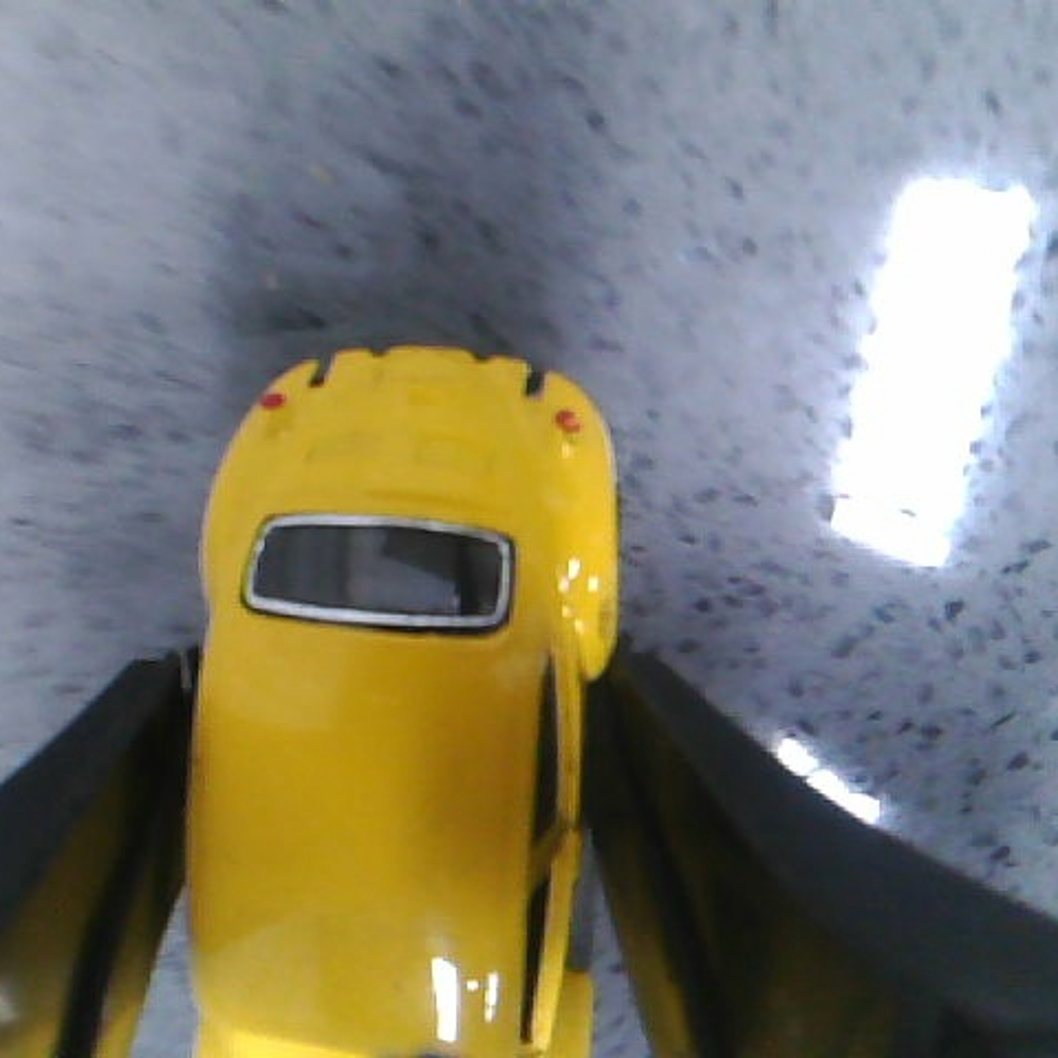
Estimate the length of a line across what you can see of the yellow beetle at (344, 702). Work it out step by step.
Actual size ≈ 3.8 cm
Edge pixels: (199, 696), (582, 714)
Apparent size = sqrt((582 - 199)^2 + (714 - 696)^2) = 383 px
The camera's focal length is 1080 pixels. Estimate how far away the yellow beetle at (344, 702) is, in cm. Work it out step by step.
Distance = focal length * actual size / apparent size = 1080 * 3.8 / 383 = 10.7 cm
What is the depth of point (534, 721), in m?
0.103
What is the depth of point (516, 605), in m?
0.104
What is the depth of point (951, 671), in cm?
14.1
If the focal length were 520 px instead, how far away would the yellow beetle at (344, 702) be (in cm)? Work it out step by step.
Distance = focal length * actual size / apparent size = 520 * 3.8 / 383 = 5.2 cm
